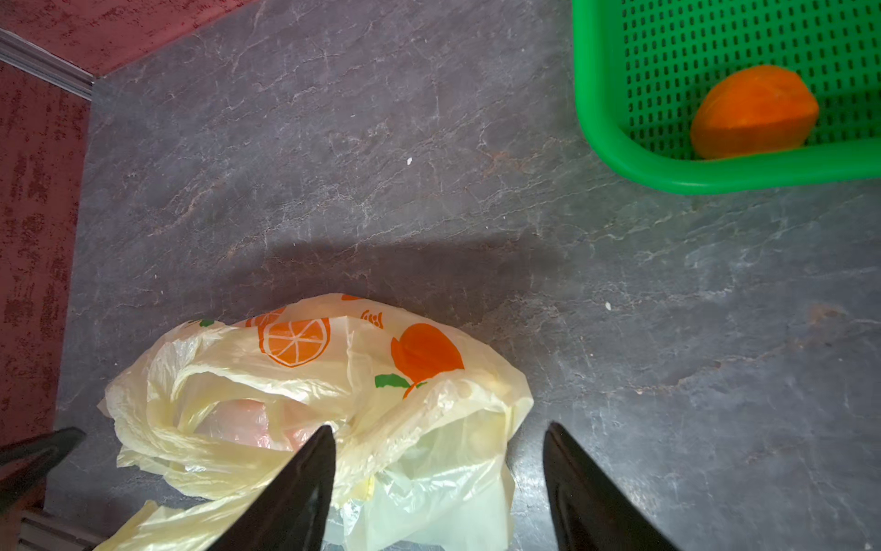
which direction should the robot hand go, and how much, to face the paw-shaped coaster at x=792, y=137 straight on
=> Not in frame.
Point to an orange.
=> x=753, y=111
